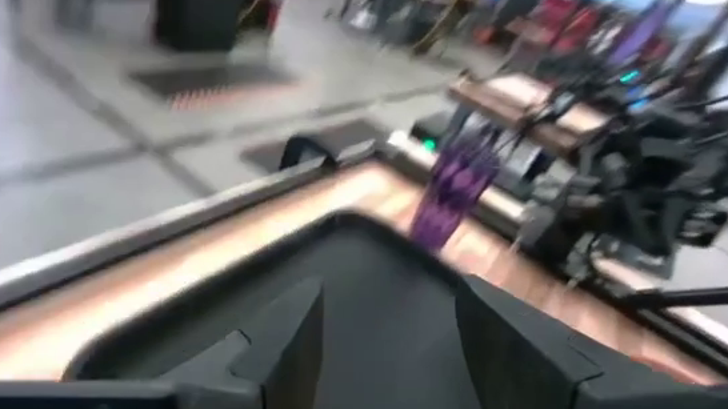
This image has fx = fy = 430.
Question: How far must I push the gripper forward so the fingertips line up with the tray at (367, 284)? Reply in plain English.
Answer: About 37.8 centimetres.

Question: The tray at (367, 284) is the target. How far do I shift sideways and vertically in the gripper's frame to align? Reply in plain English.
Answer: Move 0.1 centimetres right and 20.0 centimetres down.

